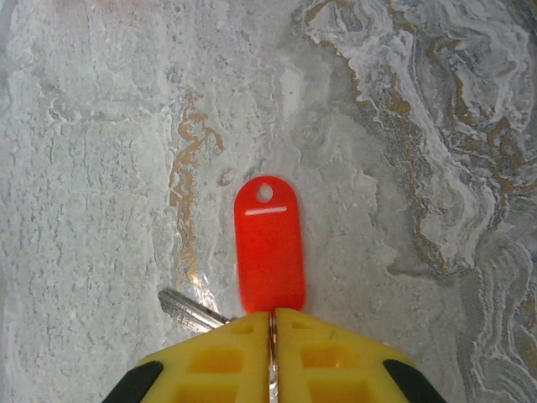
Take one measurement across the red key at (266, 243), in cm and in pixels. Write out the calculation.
Real size ≈ 2.2 cm
Edge pixels: (236, 246), (301, 241)
Size in pixels = √((301 − 236)² + (246 − 241)²) = 65 px
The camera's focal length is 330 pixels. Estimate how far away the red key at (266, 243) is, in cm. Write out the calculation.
Depth = focal length × real size / size in pixels = 330 × 2.2 / 65 = 11.2 cm
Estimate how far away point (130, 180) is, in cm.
12.8
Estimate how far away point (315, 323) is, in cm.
8.0
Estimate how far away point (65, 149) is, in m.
0.14
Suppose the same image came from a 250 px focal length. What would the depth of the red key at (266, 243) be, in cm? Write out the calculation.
Depth = focal length × real size / size in pixels = 250 × 2.2 / 65 = 8.5 cm
